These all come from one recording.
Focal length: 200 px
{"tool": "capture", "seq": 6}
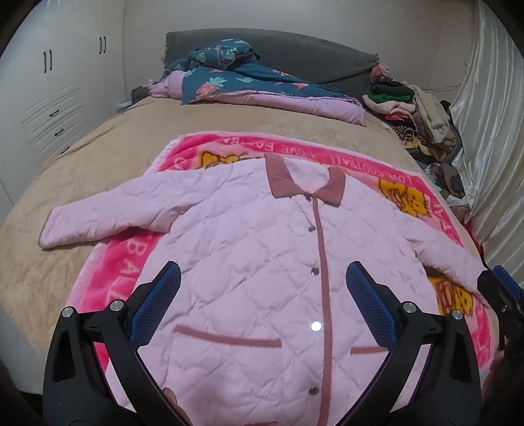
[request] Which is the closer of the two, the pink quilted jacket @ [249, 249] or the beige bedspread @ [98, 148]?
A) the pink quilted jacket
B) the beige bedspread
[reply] A
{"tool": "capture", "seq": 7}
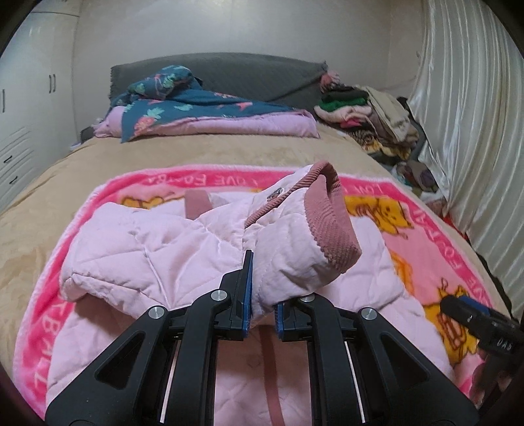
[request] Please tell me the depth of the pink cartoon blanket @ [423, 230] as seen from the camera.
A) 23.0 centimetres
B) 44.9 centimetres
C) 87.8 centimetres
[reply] B
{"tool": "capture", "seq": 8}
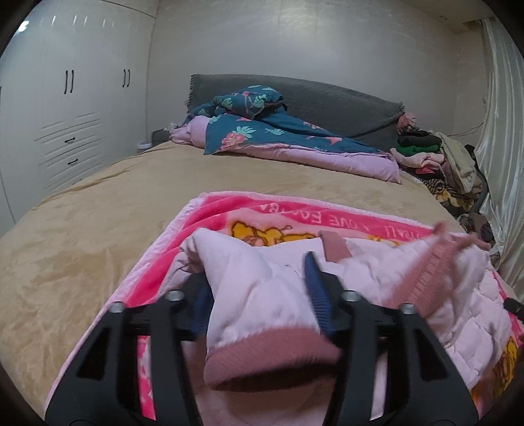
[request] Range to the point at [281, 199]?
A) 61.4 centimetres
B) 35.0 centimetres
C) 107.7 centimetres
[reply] A
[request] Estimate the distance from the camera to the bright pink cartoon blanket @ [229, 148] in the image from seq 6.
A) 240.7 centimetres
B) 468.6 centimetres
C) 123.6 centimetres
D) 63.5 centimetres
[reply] D
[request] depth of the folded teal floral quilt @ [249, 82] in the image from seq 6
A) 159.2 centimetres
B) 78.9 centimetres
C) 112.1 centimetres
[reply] C
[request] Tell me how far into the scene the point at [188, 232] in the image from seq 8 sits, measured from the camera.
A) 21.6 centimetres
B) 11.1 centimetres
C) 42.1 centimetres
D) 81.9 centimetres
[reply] C
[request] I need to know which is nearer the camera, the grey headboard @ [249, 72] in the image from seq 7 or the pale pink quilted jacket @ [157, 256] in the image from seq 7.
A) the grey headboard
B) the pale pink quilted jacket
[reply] B
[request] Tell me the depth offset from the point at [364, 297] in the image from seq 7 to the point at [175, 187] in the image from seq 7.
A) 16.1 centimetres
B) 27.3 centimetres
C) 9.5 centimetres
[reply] B
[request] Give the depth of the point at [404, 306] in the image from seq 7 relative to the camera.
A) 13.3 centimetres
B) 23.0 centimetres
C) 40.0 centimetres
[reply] B
